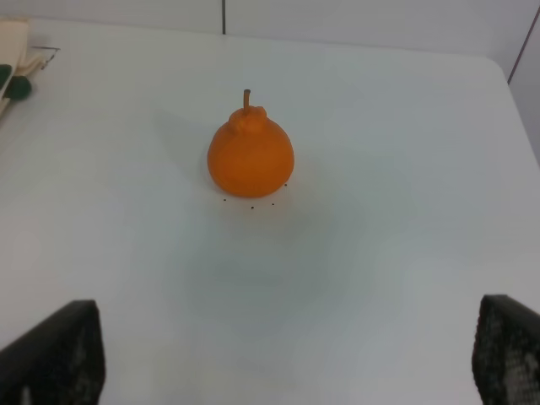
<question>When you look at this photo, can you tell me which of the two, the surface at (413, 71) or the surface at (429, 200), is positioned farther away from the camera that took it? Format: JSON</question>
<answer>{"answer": "surface at (413, 71)"}</answer>
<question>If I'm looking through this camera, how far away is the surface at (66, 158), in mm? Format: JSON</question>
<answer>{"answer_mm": 537}</answer>
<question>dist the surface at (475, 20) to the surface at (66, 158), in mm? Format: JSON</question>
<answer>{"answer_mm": 535}</answer>
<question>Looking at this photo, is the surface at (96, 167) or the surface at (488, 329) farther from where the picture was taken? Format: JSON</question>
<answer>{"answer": "surface at (96, 167)"}</answer>
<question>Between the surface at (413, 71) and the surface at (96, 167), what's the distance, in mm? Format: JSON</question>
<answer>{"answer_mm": 414}</answer>
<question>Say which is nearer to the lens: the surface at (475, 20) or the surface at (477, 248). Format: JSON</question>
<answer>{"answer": "surface at (477, 248)"}</answer>
